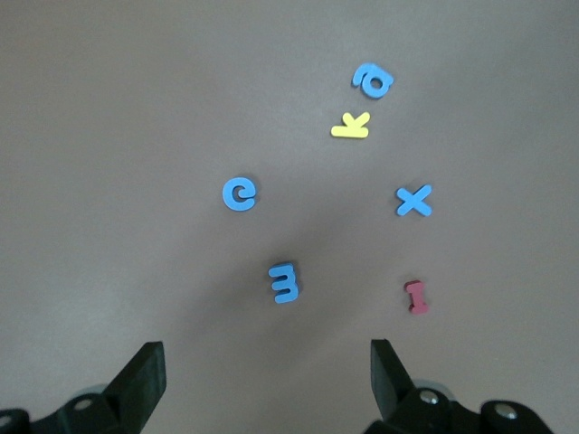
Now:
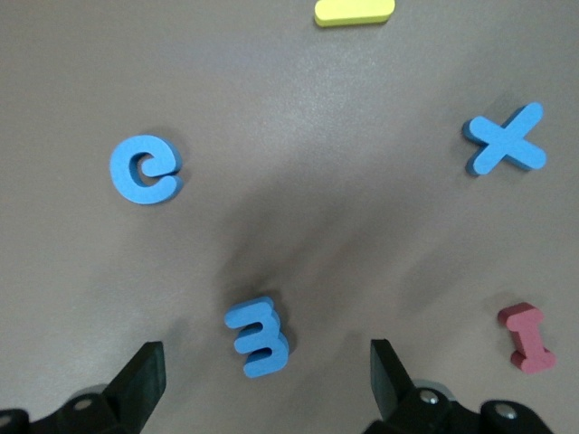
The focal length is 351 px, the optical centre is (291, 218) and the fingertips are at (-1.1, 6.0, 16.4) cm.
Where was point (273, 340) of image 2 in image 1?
[291, 285]
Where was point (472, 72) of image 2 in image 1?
[401, 166]
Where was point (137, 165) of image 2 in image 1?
[236, 191]
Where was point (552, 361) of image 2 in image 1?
[428, 309]
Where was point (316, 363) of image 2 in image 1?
[311, 300]
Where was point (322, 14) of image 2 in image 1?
[334, 133]
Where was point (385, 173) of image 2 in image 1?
[356, 208]
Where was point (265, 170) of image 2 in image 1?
[298, 200]
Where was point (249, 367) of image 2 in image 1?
[277, 297]
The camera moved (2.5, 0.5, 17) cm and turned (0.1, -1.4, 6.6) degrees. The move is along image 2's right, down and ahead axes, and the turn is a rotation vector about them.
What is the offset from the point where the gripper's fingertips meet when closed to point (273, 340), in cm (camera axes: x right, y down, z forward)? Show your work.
In image 1: (291, 285)
Lens distortion: small
Corrected for the turn = (291, 285) rotated by (-0.1, 1.4, -6.6) degrees = (307, 285)
Parallax in y = 285 − 340 = -55 px
Pixels from centre = 285 − 218 = 67 px
Depth = (focal length × move down − pixels from centre × move ahead) ÷ parallax = (351 × 0.5 − 67 × 17) ÷ (-55) = (175.5 − 1139) ÷ (-55) = -963.5 ÷ (-55) = 17.5 cm
Right of the camera = (x − centre x) × depth ÷ focal length = (273 − 291) × 17.5 ÷ 351 = -0.9 cm
Down from the camera = (y − centre y) × depth ÷ focal length = (340 − 218) × 17.5 ÷ 351 = 6.1 cm
Offset = (right, down, depth) − fingertips = (-0.9, 6.1, 17.5) − (-1.1, 6.0, 16.4) = (0.2, 0.1, 1.1) cm
Between the fingers? maybe
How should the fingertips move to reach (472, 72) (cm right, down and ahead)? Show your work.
In image 1: (401, 166)
Lens distortion: small
Corrected for the turn = (401, 166) rotated by (-0.1, 1.4, -6.6) degrees = (404, 153)
Parallax in y = 153 − 72 = 81 px
Pixels from centre = 153 − 218 = -65 px
Depth = (focal length × move down − pixels from centre × move ahead) ÷ parallax = (351 × 0.5 − (-65) × 17) ÷ 81 = (175.5 − (-1105)) ÷ 81 = 1280.5 ÷ 81 = 15.8 cm
Right of the camera ≈ 8.3 cm
Down from the camera ≈ -6.6 cm
Offset = (right, down, depth) − fingertips = (8.3, -6.6, 15.8) − (-1.1, 6.0, 16.4) = (9.4, -12.6, -0.6) cm
Between the fingers? no
